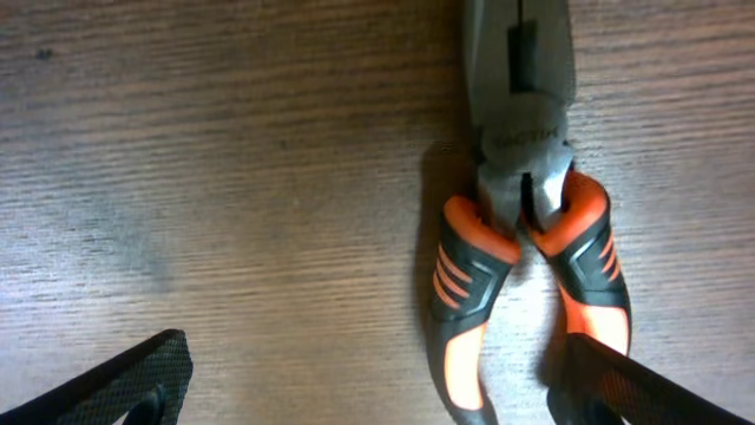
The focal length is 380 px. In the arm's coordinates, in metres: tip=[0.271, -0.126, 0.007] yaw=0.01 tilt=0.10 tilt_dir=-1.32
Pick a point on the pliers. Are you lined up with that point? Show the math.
Pliers: at (536, 195)
Spot straight below the gripper: (372, 298)
Gap right in the picture ≈ 0.032 m
Gap up in the picture ≈ 0.041 m
Picture right, in the arm's axes = (cos(yaw), sin(yaw)) = (cos(0.01), sin(0.01)) = (1.000, 0.010)
Picture up, in the arm's axes = (-sin(yaw), cos(yaw)) = (-0.010, 1.000)
Move = gap right × picture right + gap up × picture up = 0.032 × (1.000, 0.010) + 0.041 × (-0.010, 1.000) = (0.032, 0.041) m
Goal = tip + move = (0.271, -0.126) + (0.032, 0.041) = (0.303, -0.085) m
Length of the move = √(0.032² + 0.041²) = 0.052 m
Lined up (within 0.02 m)? 0.052 ≥ 0.02, so no
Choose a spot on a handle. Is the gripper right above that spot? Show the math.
Handle: at (478, 255)
Spot straight below the gripper: (372, 298)
Gap right in the picture ≈ 0.022 m
Gap up in the picture ≈ 0.028 m
Picture right, in the arm's axes = (cos(yaw), sin(yaw)) = (cos(0.01), sin(0.01)) = (1.000, 0.010)
Picture up, in the arm's axes = (-sin(yaw), cos(yaw)) = (-0.010, 1.000)
Move = gap right × picture right + gap up × picture up = 0.022 × (1.000, 0.010) + 0.028 × (-0.010, 1.000) = (0.022, 0.028) m
Goal = tip + move = (0.271, -0.126) + (0.022, 0.028) = (0.293, -0.098) m
Length of the move = √(0.022² + 0.028²) = 0.036 m
Lined up (within 0.02 m)? 0.036 ≥ 0.02, so no
